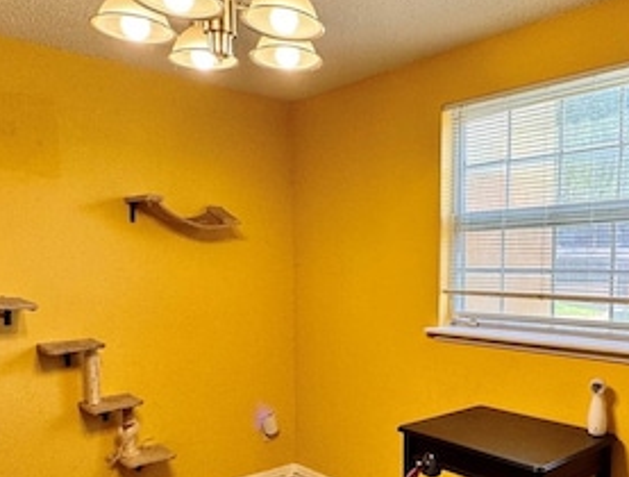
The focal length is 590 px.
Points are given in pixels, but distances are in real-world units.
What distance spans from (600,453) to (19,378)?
2.61 m

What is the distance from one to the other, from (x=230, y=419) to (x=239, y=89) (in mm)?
1915

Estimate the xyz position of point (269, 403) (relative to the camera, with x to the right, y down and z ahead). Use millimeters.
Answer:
(-255, 1038, 3710)

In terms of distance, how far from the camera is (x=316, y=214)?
3.69m

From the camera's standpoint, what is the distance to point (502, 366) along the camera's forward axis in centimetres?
246

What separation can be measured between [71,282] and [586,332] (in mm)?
2446

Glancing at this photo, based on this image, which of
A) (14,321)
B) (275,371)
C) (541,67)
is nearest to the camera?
(541,67)

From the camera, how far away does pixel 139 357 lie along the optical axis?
10.9 feet

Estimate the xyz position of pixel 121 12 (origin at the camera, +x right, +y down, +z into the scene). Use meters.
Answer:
(-0.43, -0.52, 1.64)

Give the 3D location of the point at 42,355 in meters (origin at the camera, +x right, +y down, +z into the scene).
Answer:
(-1.25, 0.58, 3.08)

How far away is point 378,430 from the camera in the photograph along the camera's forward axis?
315 cm

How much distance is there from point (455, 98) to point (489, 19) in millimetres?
412

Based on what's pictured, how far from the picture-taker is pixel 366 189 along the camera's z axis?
331cm

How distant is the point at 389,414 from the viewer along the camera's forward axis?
10.1 ft

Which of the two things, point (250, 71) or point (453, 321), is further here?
point (250, 71)

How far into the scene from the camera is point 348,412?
3369mm

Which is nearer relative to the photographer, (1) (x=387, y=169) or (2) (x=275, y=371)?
(1) (x=387, y=169)

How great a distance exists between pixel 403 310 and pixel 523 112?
3.70ft

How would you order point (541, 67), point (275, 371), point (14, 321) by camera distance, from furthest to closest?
point (275, 371) → point (14, 321) → point (541, 67)

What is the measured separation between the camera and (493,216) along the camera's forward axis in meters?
2.68

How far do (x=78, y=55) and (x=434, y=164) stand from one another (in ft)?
5.84

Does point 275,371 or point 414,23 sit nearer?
point 414,23

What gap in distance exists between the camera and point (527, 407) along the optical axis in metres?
2.35
